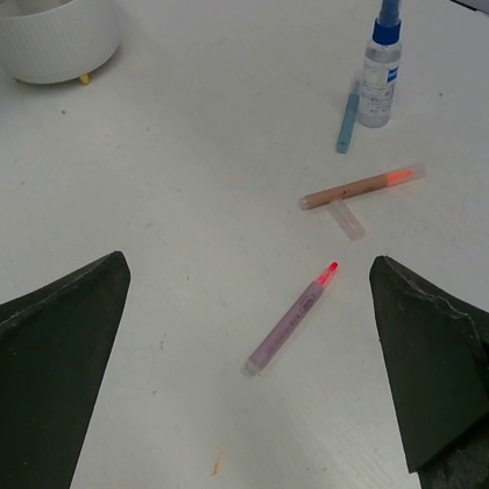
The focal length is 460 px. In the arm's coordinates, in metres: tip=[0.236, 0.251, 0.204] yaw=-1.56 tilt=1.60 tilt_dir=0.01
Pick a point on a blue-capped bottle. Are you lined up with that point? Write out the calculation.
Blue-capped bottle: pixel (384, 47)
Spot straight below the gripper: (271, 432)
Error right in the picture ~ 0.103 m
Error up in the picture ~ 0.281 m
Picture right, in the arm's axes = (cos(yaw), sin(yaw)) = (cos(-1.56), sin(-1.56)) = (0.011, -1.000)
Picture up, in the arm's axes = (-sin(yaw), cos(yaw)) = (1.000, 0.011)
Move = error right * picture right + error up * picture up = 0.103 * (0.011, -1.000) + 0.281 * (1.000, 0.011) = (0.282, -0.100) m
Target = tip + move = (0.236, 0.251) + (0.282, -0.100) = (0.518, 0.151) m
Distance to move = sqrt(0.282**2 + (-0.100)**2) = 0.299 m
Lined up (within 0.02 m)? 0.299 >= 0.02, so no
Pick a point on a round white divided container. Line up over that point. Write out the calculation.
Round white divided container: pixel (61, 43)
Spot straight below the gripper: (271, 432)
Error right in the picture ~ -0.216 m
Error up in the picture ~ 0.361 m
Picture right, in the arm's axes = (cos(yaw), sin(yaw)) = (cos(-1.56), sin(-1.56)) = (0.011, -1.000)
Picture up, in the arm's axes = (-sin(yaw), cos(yaw)) = (1.000, 0.011)
Move = error right * picture right + error up * picture up = -0.216 * (0.011, -1.000) + 0.361 * (1.000, 0.011) = (0.359, 0.220) m
Target = tip + move = (0.236, 0.251) + (0.359, 0.220) = (0.595, 0.471) m
Distance to move = sqrt(0.359**2 + 0.220**2) = 0.421 m
Lined up before moving (within 0.02 m)? 0.421 >= 0.02, so no
